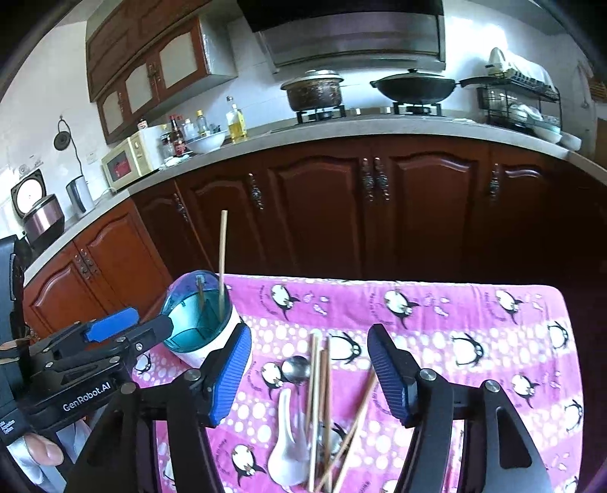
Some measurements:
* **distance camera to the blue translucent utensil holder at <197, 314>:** 33.2 cm.
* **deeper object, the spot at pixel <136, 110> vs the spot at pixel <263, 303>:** The spot at pixel <136, 110>.
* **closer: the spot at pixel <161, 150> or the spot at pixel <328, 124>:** The spot at pixel <328, 124>.
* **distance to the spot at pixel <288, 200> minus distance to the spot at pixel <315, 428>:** 56.3 cm.
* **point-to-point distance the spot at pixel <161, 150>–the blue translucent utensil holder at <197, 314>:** 129.4 cm.
